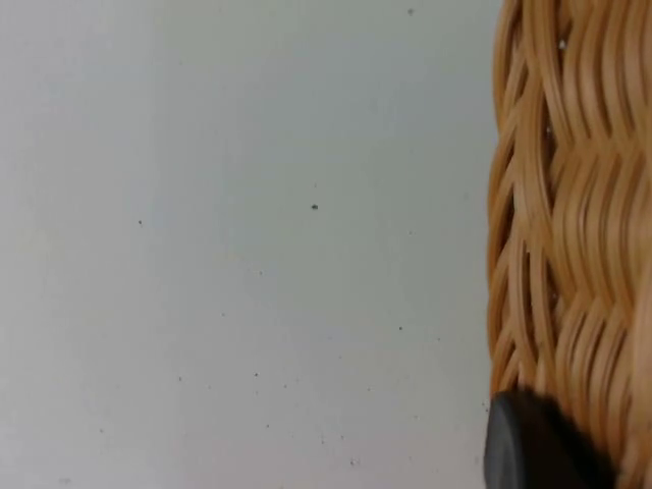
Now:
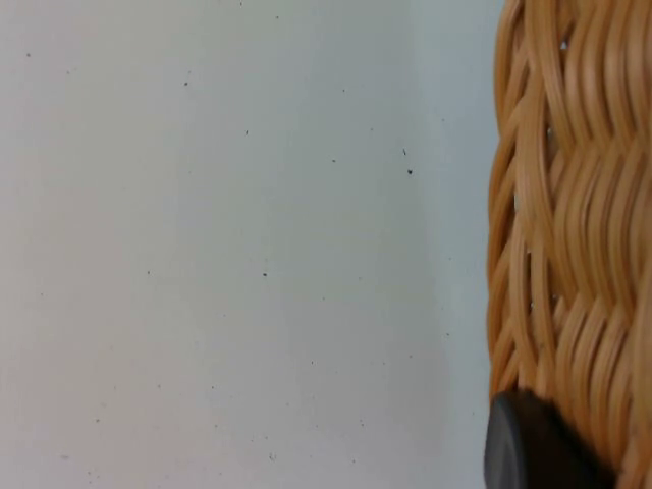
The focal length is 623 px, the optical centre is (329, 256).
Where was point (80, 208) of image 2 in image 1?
[25, 135]
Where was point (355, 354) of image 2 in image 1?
[466, 309]
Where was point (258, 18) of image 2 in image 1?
out of view
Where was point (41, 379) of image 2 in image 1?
[5, 383]
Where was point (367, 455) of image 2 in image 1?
hidden
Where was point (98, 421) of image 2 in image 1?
[94, 433]
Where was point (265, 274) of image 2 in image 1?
[314, 204]
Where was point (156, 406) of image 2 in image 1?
[173, 408]
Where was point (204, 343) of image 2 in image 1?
[232, 314]
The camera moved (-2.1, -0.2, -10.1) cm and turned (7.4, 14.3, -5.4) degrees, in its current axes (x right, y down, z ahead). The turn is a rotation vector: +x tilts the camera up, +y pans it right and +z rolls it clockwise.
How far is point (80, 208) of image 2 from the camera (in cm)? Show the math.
In image 1: (25, 135)
Lens distortion: small
Without the rotation = (25, 135) rotated by (-7.4, -14.3, 5.4) degrees = (-177, 163)
Disparity in x = -177 − 80 = -257 px
Pixels from centre = -177 − 329 = -506 px
Depth = (focal length × move right − pixels from centre × move ahead) / disparity = (623 × (-2.1) − (-506) × (-10.1)) / (-257) = (-1308.3 − 5110.6) / (-257) = -6418.9 / (-257) = 25.0 cm
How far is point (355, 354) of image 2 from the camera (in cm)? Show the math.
In image 1: (466, 309)
Lens distortion: small
Without the rotation = (466, 309) rotated by (-7.4, -14.3, 5.4) degrees = (300, 395)
Disparity in x = 300 − 355 = -55 px
Pixels from centre = 300 − 329 = -29 px
Depth = (focal length × move right − pixels from centre × move ahead) / disparity = (623 × (-2.1) − (-29) × (-10.1)) / (-55) = (-1308.3 − 292.9) / (-55) = -1601.2 / (-55) = 29.1 cm
